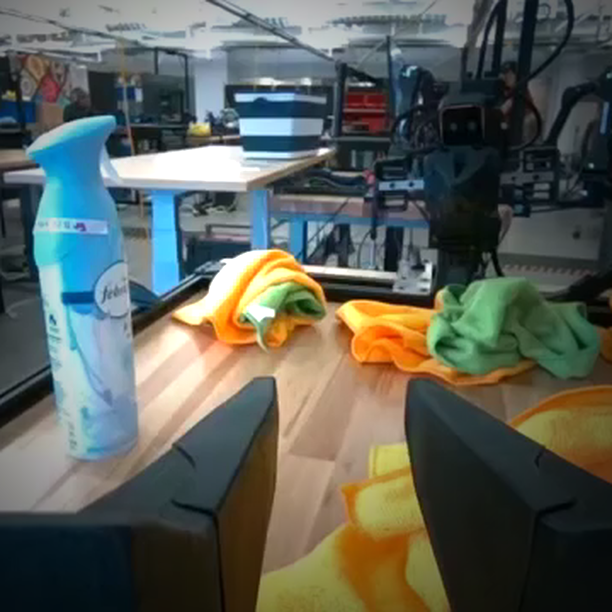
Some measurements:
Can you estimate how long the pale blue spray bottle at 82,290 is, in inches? 9.3
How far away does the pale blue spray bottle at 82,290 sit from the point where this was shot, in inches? 14.4
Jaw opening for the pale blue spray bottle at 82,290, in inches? 2.3
